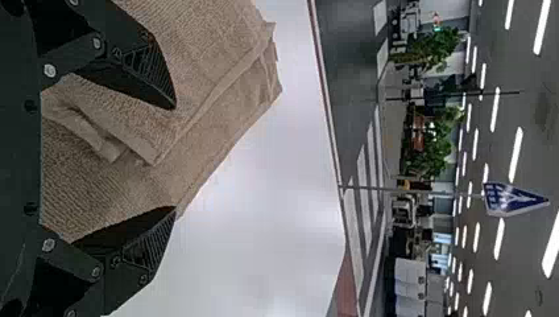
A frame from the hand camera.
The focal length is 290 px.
From the camera, how far is pixel (x=483, y=296) (inches)? Number only.
254.4
I want to know how far pixel (x=359, y=115) is from pixel (x=83, y=219). Report lengths in inches. Number only.
189.5
ok so pixel (x=83, y=219) and pixel (x=359, y=115), which one is further away from the camera in this shot
pixel (x=359, y=115)
Please verify whether the lens is less than 73 inches from pixel (x=534, y=276).
Nope
How much farther from the viewer is pixel (x=285, y=68) than pixel (x=86, y=86) (inches)? Number only.
10.0
depth of pixel (x=234, y=204)
Report lengths in inches. Number only.
13.1
Pixel (x=483, y=296) and pixel (x=234, y=204): distance (inches)? Number only.
328.2
Between pixel (x=86, y=86) and pixel (x=285, y=68), how far is it (inches)? Number only.
11.7
